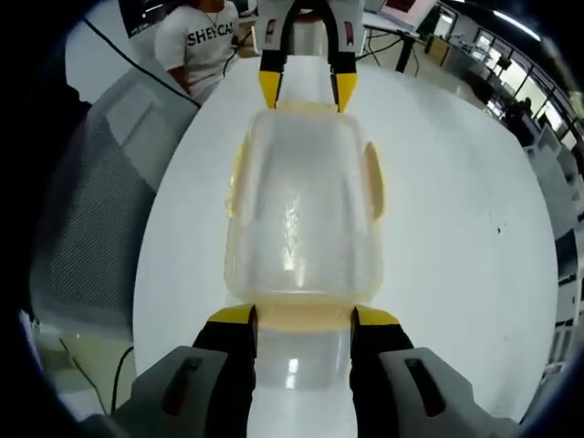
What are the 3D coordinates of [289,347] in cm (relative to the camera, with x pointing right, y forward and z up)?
(-0.9, 16.6, -12.6)

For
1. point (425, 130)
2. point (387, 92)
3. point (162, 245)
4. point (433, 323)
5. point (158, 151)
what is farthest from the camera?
point (387, 92)

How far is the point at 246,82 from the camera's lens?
0.33m

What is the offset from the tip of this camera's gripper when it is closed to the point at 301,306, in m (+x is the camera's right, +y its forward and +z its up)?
(-0.010, -0.011, 0.002)

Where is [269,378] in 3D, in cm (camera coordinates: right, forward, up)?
(-3.0, 15.2, -16.3)

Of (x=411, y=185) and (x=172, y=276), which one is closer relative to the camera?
(x=172, y=276)

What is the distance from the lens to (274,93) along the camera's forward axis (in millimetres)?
153

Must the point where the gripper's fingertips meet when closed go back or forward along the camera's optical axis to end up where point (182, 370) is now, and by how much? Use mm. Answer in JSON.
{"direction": "back", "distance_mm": 83}

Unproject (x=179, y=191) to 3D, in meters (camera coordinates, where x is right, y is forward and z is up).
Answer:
(-0.167, 0.231, 0.044)

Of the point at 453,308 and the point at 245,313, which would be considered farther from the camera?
the point at 453,308

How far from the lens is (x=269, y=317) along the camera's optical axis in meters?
0.12

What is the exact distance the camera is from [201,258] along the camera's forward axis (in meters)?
0.20

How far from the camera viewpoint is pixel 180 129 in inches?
11.15

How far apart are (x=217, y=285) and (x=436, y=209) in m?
0.30

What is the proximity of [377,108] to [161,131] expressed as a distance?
0.40 m

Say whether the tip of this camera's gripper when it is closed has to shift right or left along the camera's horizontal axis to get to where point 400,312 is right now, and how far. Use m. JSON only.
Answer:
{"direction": "right", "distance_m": 0.101}

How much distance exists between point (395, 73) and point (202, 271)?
64.9 centimetres

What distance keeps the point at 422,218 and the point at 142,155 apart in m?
0.44

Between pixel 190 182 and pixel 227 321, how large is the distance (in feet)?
0.71

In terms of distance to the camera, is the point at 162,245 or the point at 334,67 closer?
the point at 334,67

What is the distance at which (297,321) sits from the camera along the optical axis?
0.12m

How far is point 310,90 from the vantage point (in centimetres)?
31.3

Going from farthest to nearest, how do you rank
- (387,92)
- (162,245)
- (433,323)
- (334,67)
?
1. (387,92)
2. (162,245)
3. (433,323)
4. (334,67)

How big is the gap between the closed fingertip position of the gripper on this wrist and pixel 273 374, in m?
0.11

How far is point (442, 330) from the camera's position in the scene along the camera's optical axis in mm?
163

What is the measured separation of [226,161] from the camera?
0.25 metres

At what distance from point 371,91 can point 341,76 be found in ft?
0.85
